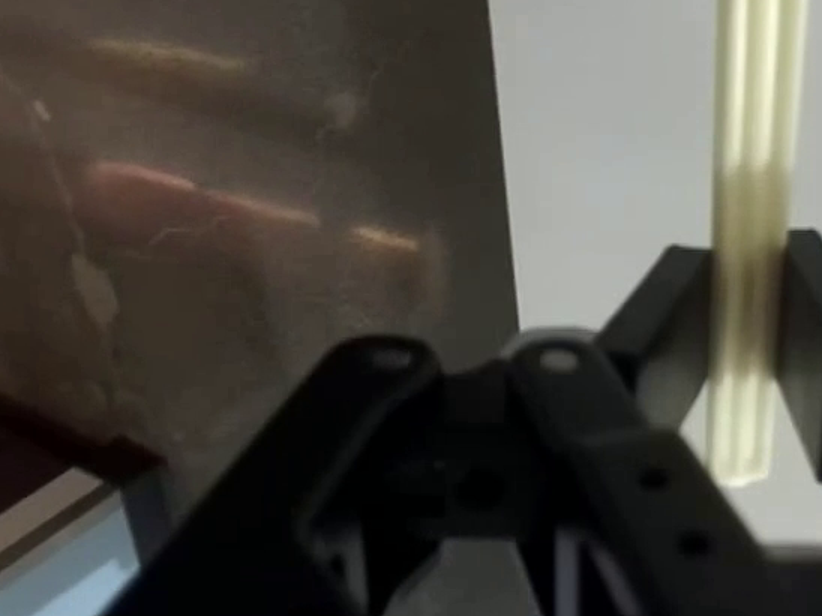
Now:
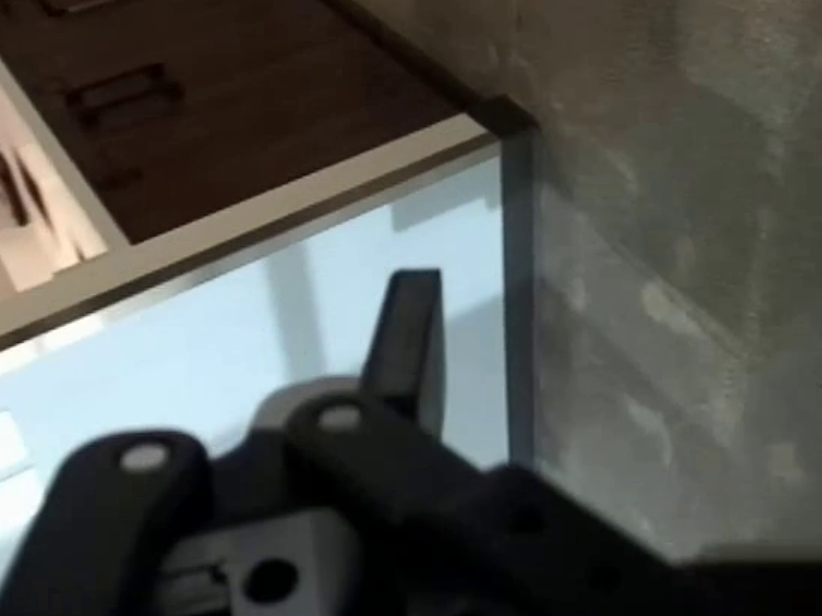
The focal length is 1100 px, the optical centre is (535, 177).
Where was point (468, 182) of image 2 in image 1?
[90, 546]
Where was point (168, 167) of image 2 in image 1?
out of view
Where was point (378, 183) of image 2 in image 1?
out of view
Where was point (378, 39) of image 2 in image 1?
out of view
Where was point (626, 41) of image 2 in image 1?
[225, 352]
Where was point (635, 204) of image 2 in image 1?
hidden
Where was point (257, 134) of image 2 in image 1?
out of view
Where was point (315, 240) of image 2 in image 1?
out of view
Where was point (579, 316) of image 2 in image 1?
out of view
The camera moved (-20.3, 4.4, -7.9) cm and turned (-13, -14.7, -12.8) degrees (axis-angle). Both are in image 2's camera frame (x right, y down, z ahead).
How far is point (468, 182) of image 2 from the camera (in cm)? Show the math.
Match in image 1: (90, 546)
Lens distortion: small
Without the rotation = (90, 546) rotated by (13, 14.7, 12.8) degrees = (367, 203)
Disparity in x = 367 − 468 = -101 px
Pixels from centre = 367 − 535 = -168 px
Depth = (focal length × move right − pixels from centre × move ahead) ÷ disparity = (1100 × (-20.3) − (-168) × (-7.9)) ÷ (-101) = (-22330 − 1327.2) ÷ (-101) = -23657.2 ÷ (-101) = 234.2 cm
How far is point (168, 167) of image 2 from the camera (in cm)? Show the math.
Match in image 1: out of view, so can't triangulate
Depth by eye ≈ 228.7 cm
